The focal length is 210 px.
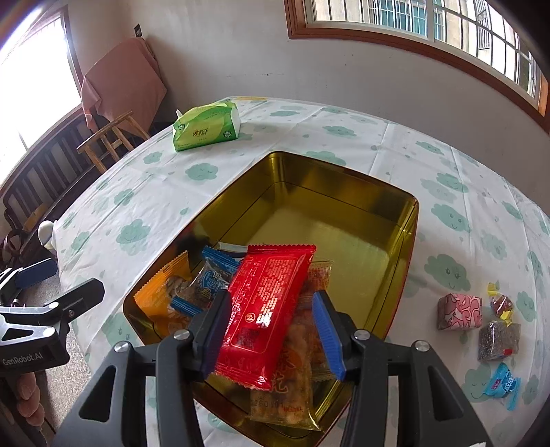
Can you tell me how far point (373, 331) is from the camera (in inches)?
5.63

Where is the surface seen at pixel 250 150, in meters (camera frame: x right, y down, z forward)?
(-0.034, -0.150, 0.341)

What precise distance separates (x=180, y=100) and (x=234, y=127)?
6.219 feet

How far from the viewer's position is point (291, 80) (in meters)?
1.008

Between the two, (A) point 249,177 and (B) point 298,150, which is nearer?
(A) point 249,177

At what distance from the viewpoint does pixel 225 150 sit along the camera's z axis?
0.353 m

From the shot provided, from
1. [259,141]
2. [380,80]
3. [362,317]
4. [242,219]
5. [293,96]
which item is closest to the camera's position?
[362,317]

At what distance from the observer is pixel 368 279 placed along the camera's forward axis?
18.1 centimetres

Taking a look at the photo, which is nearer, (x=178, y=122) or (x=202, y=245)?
(x=202, y=245)

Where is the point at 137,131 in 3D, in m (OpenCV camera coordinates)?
(-0.763, -0.611, 0.921)

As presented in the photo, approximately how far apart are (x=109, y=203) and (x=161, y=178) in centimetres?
12.4

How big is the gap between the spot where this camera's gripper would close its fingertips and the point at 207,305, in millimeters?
57

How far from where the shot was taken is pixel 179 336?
72mm

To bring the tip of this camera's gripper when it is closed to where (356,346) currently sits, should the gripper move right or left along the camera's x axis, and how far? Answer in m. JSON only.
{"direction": "right", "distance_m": 0.032}

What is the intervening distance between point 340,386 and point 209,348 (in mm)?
117

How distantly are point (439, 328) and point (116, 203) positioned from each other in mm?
500

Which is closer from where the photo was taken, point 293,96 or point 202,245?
point 202,245

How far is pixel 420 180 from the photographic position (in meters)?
0.255

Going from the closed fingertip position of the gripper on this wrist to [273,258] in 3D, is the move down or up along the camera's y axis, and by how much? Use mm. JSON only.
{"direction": "up", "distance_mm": 21}

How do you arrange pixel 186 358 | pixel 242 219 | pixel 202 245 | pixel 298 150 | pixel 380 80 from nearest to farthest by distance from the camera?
pixel 186 358 → pixel 202 245 → pixel 242 219 → pixel 298 150 → pixel 380 80

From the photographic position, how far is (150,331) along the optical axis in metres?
0.144

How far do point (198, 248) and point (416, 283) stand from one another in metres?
0.219

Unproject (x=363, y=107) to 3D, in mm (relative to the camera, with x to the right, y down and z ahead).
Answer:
(496, -698, 892)

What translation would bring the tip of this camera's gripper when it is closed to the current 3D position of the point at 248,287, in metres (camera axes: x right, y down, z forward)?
(-0.017, -0.001, 0.018)

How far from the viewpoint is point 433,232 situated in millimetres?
199

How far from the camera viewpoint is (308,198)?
9.83 inches
